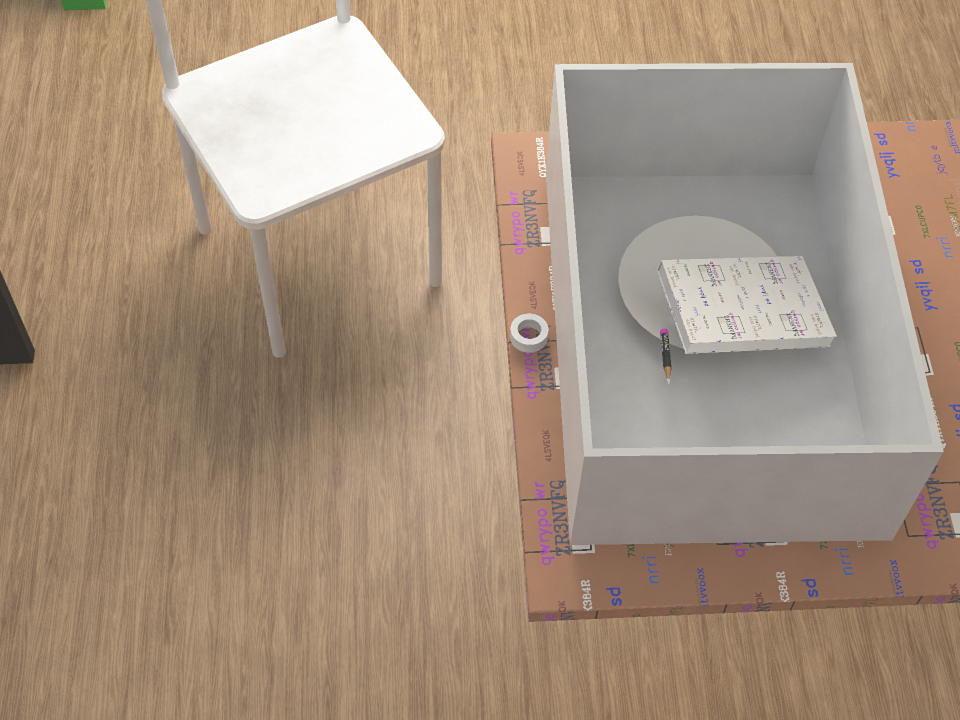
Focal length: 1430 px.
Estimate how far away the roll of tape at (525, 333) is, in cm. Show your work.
Actual size ≈ 4.9 cm
Edge pixels: (510, 333), (547, 333)
Size in pixels = 547 - 510 = 37 px
Depth = focal length * actual size / size in pixels = 1430 * 4.9 / 37 = 189.4 cm
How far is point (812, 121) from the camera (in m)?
2.00
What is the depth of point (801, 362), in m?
1.91
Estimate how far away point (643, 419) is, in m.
1.86
